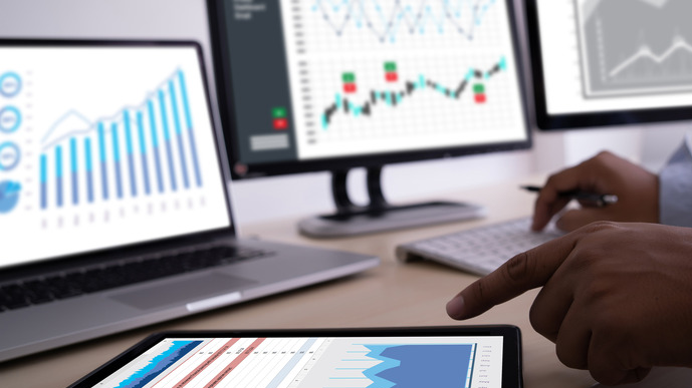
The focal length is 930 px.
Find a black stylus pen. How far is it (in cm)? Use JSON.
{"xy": [581, 196], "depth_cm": 106.1}
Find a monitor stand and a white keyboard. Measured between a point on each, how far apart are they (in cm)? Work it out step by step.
Monitor stand: pixel (381, 211), depth ≈ 127.5 cm
White keyboard: pixel (478, 246), depth ≈ 99.4 cm
Offset in the image plane ≈ 11.3 cm
Depth offset = 127.5 - 99.4 = 28.1 cm
Distance = √(offset in the image plane² + depth offset²) = √(11.3² + 28.1²) = 30.3 cm
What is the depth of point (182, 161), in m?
1.095
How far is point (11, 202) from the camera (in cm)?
96.6
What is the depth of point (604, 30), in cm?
116.4
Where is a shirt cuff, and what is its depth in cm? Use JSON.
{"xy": [679, 189], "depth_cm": 102.1}
